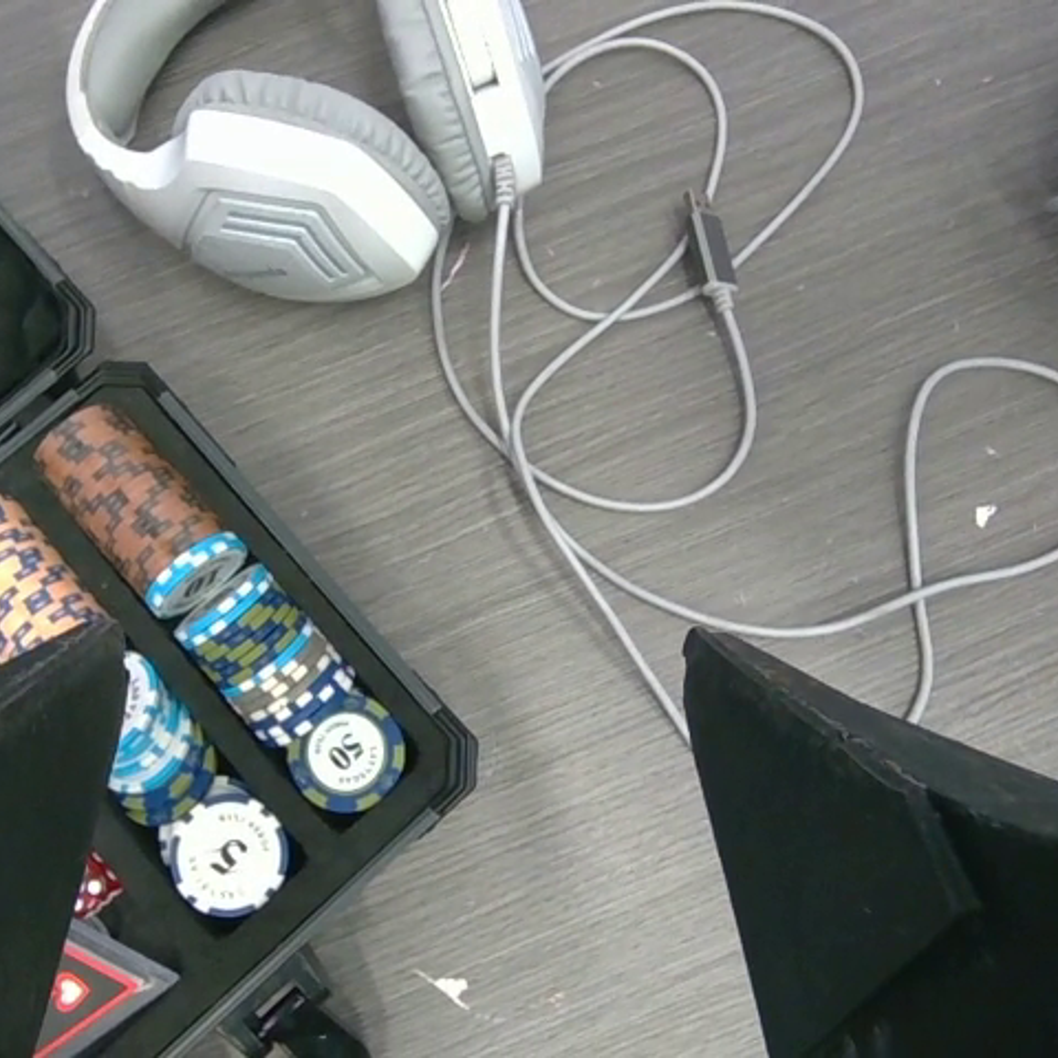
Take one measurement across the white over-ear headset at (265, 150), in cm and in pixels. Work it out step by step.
Real size ≈ 18.2 cm
Opposite edges: (84, 150), (543, 150)
Size in pixels = 543 − 84 = 459 px
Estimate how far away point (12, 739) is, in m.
0.11
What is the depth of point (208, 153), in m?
0.33
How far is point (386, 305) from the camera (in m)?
0.42
